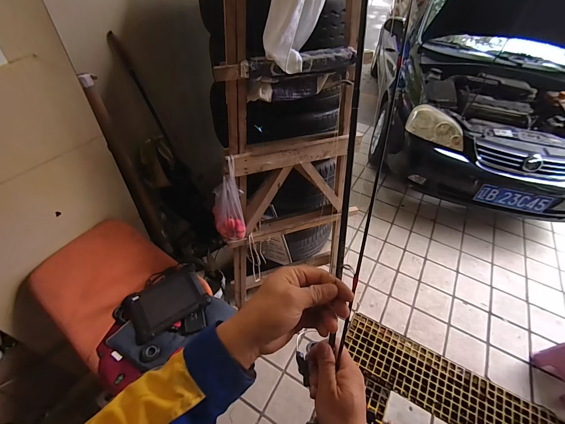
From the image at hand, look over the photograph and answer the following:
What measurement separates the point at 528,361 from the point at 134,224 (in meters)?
2.15

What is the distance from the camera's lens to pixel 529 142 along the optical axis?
1.86 m

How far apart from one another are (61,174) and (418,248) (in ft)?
6.85

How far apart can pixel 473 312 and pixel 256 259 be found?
1.39m

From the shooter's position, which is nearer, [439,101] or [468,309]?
[468,309]

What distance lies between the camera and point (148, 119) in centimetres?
130.3

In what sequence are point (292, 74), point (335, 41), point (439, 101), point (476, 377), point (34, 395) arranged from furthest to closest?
point (439, 101), point (476, 377), point (34, 395), point (335, 41), point (292, 74)

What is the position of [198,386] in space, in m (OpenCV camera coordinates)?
(-0.092, 0.192, 0.312)

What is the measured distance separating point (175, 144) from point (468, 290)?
199.4 cm

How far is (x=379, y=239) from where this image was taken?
84.65 inches

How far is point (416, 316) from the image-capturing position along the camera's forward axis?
169.8 centimetres

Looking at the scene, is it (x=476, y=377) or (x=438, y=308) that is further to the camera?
(x=438, y=308)

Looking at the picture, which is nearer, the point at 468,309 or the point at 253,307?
the point at 253,307

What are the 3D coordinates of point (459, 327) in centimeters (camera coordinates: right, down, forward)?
(104.5, 68.1, 167.9)

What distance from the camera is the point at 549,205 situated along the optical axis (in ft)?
6.27

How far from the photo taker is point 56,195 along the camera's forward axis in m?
0.99

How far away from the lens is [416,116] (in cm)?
206.6

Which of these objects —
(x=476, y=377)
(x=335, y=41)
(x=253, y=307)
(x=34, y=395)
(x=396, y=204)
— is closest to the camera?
(x=253, y=307)

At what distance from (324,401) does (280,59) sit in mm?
898

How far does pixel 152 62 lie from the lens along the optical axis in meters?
1.20

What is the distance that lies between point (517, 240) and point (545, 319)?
68.9 cm

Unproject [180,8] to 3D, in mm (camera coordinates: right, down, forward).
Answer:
(-431, -862, 1205)

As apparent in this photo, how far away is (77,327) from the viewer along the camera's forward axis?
1.03m
